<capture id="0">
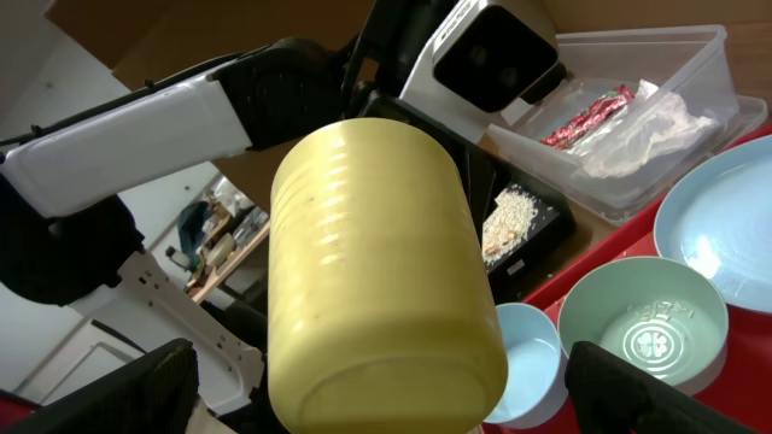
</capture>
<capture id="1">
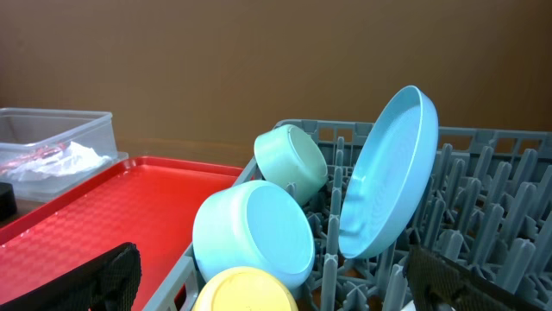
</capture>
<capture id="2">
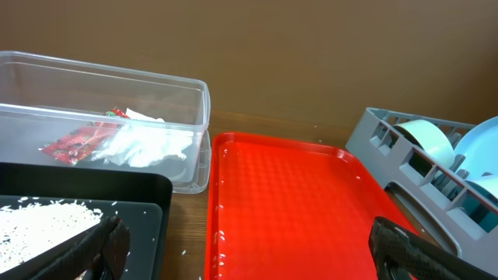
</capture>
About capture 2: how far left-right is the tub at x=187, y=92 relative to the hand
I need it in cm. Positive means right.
-11.1

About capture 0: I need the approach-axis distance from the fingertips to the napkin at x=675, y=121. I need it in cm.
33.2

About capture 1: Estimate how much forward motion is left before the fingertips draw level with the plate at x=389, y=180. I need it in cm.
21.2

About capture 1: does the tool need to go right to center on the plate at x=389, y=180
Yep

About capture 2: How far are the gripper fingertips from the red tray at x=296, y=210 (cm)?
28.6

